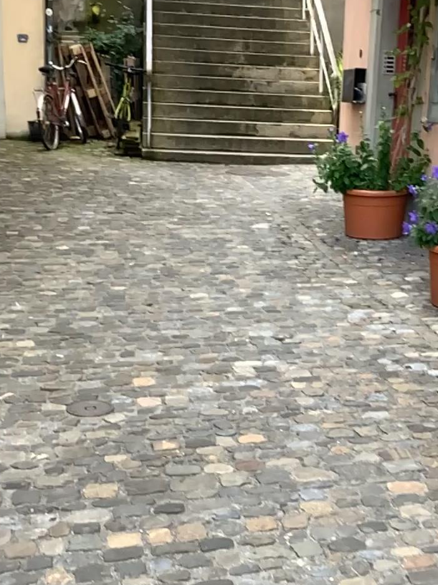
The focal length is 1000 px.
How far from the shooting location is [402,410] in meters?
4.01

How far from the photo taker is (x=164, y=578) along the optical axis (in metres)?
2.76

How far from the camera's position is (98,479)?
3383 mm

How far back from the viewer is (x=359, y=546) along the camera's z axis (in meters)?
2.93

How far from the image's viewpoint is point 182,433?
3.77m

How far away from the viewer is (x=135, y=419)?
390 cm

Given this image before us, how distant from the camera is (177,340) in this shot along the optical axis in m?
4.89

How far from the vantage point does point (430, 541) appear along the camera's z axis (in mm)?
2946
